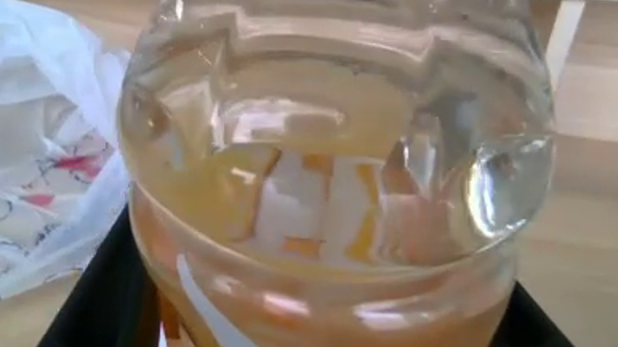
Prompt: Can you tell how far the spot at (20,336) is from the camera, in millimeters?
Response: 302 millimeters

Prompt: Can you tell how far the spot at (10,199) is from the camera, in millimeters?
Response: 432 millimeters

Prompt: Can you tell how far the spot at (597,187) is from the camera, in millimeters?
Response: 507 millimeters

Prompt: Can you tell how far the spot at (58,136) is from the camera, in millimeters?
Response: 528 millimeters

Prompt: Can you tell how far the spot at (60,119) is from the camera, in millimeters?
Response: 539 millimeters

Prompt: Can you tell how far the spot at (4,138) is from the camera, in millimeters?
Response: 512 millimeters

